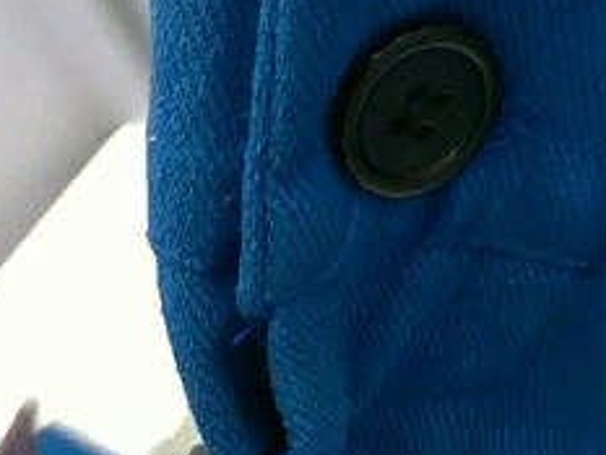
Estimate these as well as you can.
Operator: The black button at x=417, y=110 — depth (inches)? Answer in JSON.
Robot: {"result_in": 4.6}
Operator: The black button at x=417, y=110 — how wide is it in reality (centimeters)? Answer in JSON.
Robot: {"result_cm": 2.1}
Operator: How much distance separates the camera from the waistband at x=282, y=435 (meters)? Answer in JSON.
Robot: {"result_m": 0.124}
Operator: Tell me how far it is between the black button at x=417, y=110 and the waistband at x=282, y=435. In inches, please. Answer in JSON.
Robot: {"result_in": 1.6}
